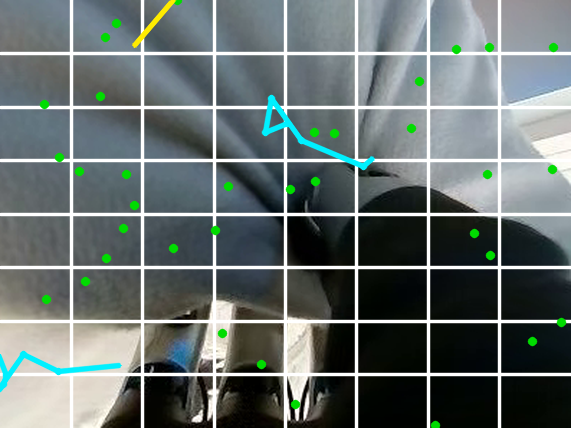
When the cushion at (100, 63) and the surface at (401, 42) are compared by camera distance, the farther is the surface at (401, 42).
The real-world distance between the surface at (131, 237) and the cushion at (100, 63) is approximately 4.0 cm.
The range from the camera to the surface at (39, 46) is 9.0 cm.
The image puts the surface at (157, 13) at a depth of 10.0 cm.
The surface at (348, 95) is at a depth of 11.8 cm.
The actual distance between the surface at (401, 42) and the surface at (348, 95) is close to 2.1 cm.
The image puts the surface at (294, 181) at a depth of 11.8 cm.
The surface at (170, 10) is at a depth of 10.1 cm.
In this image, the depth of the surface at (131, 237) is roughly 10.6 cm.
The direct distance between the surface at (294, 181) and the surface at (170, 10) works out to 5.1 cm.
